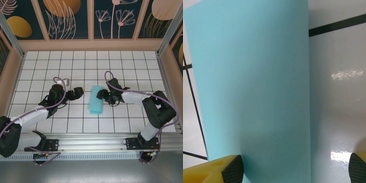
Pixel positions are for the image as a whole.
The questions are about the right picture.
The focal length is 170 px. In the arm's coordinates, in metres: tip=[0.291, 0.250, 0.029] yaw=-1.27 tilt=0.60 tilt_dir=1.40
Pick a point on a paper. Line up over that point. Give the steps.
Paper: at (251, 83)
Spot straight below the gripper: (299, 160)
Error right in the image ≈ -0.023 m
Error up in the image ≈ 0.044 m
Image right, in the arm's axes = (cos(yaw), sin(yaw)) = (cos(-1.27), sin(-1.27)) = (0.296, -0.955)
Image up, in the arm's axes = (-sin(yaw), cos(yaw)) = (0.955, 0.296)
Move = error right * image right + error up * image up = -0.023 * (0.296, -0.955) + 0.044 * (0.955, 0.296) = (0.035, 0.035) m
Target = tip + move = (0.291, 0.250) + (0.035, 0.035) = (0.326, 0.285) m
Distance to move = sqrt(0.035^2 + 0.035^2) = 0.049 m
Already lined up (within 0.02 m)? 0.049 >= 0.02, so no
